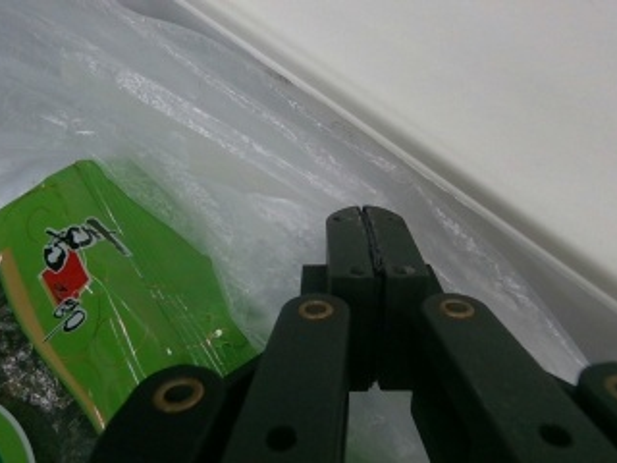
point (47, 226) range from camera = 11.3 cm
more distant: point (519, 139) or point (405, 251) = point (519, 139)
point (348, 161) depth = 11.8 cm
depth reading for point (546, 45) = 13.3 cm
